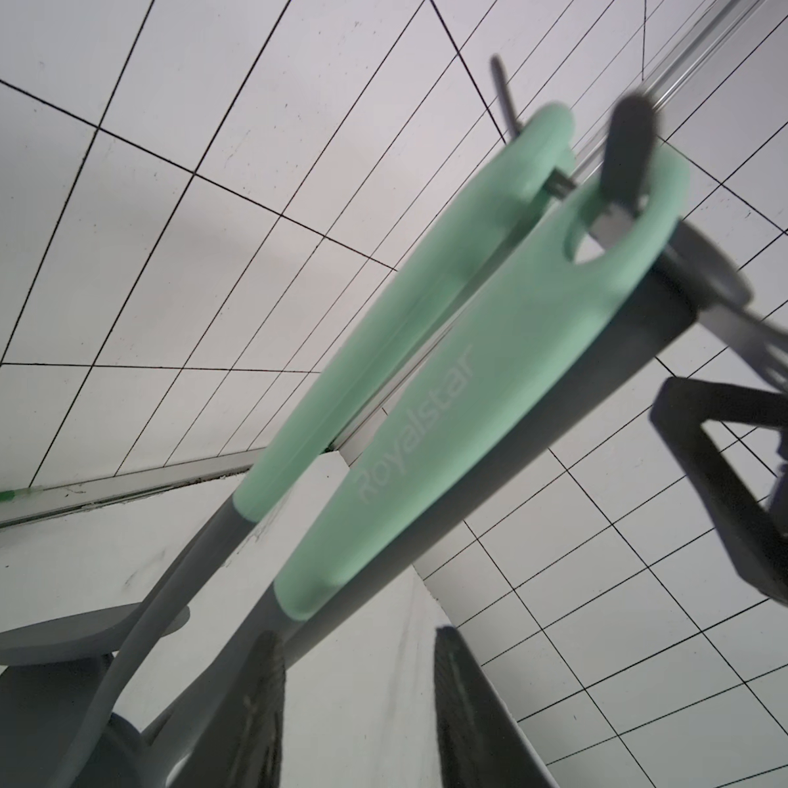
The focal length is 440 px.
> Is the mint green handle seen at (465, 239) located on the left relative to the gripper in this image? True or false?
False.
> camera to the mint green handle seen at (465, 239) distance pls
In cm, please.
8.4 cm.
> The mint green handle seen at (465, 239): does the gripper go up or down in its camera picture to point straight at it?
Up.
